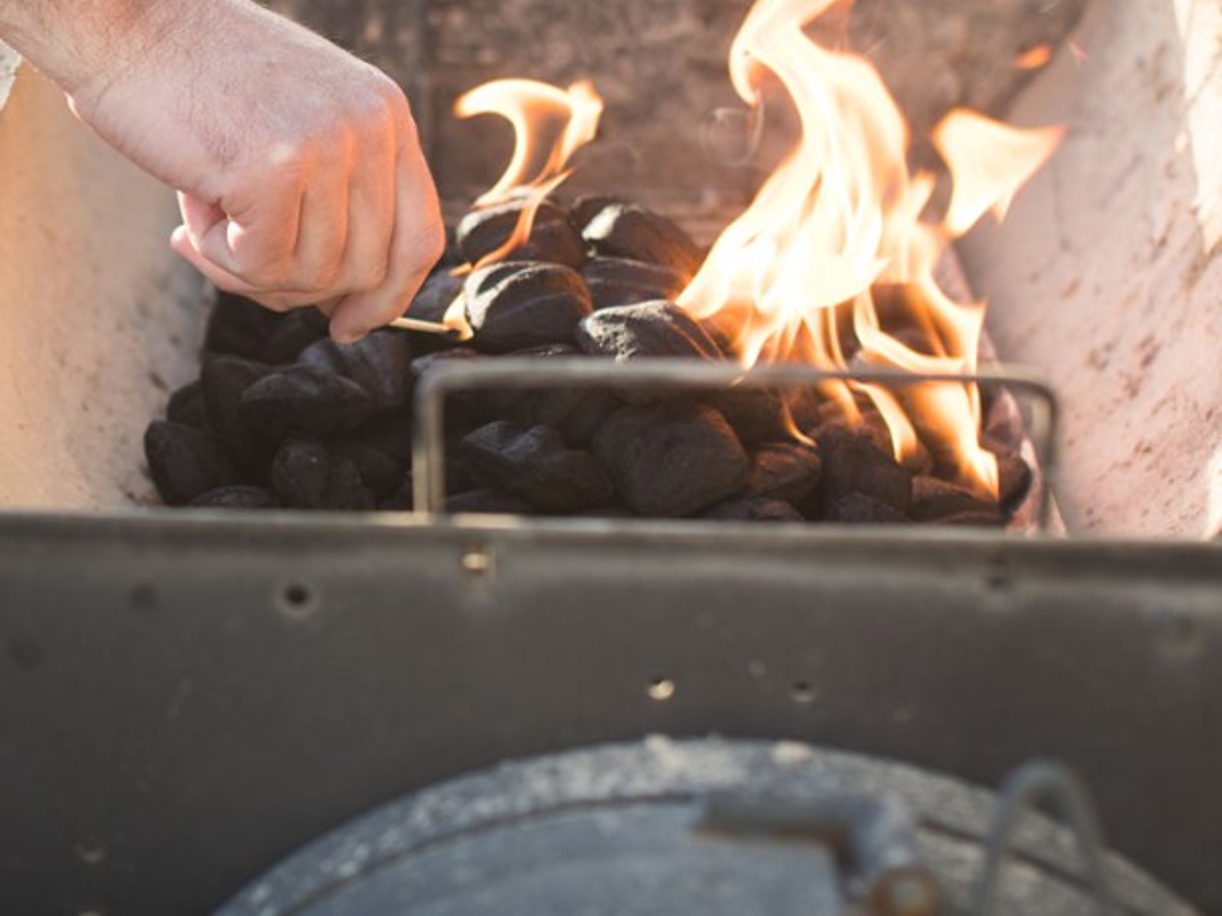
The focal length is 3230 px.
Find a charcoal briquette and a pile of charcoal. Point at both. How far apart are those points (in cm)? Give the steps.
Charcoal briquette: at (673, 460), depth ≈ 118.4 cm
Pile of charcoal: at (540, 433), depth ≈ 120.7 cm
Offset in the image plane ≈ 4.7 cm
Depth offset = 120.7 - 118.4 = 2.3 cm
Distance = sqrt(offset in the image plane^2 + depth offset^2) = sqrt(4.7^2 + 2.3^2) = 5.2 cm
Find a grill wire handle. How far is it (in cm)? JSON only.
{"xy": [675, 381], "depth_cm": 96.1}
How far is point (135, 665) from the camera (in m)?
0.992
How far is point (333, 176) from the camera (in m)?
1.105
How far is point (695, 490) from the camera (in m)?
1.181
